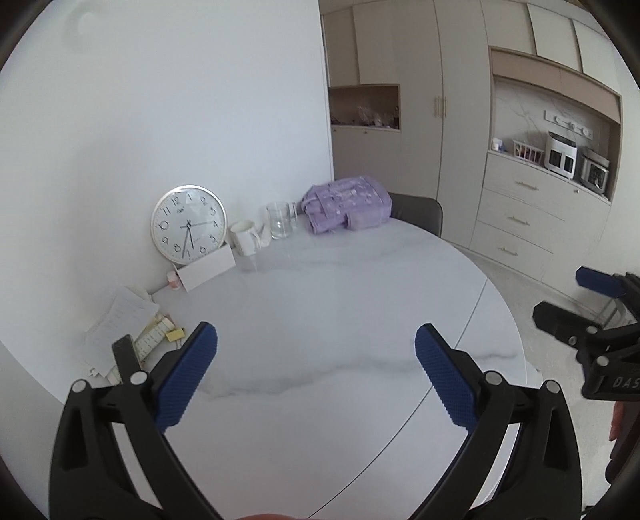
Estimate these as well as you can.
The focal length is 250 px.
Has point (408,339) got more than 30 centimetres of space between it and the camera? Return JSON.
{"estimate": true}
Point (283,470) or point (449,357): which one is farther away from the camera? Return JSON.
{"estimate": "point (283,470)"}
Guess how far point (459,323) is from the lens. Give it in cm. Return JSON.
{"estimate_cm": 51.7}
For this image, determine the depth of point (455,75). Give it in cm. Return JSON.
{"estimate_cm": 123.0}
